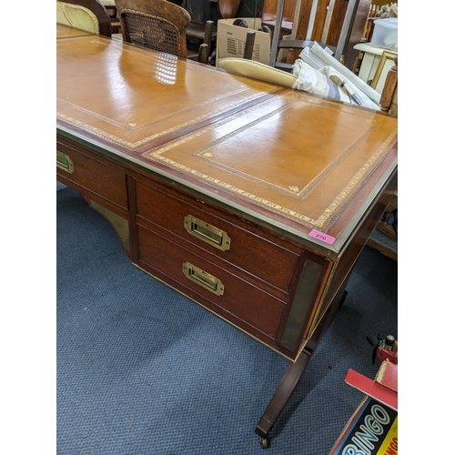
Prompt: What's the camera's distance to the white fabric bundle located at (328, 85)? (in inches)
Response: 80.6 in

